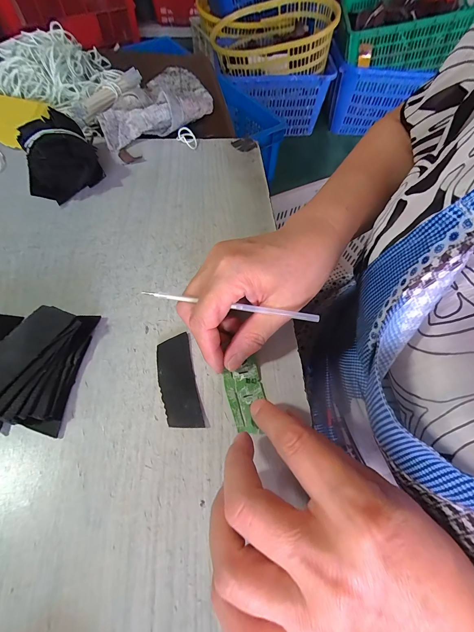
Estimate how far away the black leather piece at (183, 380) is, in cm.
21.9
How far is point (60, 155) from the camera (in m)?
0.282
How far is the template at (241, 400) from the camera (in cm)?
21.1
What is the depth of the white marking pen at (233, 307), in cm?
20.2
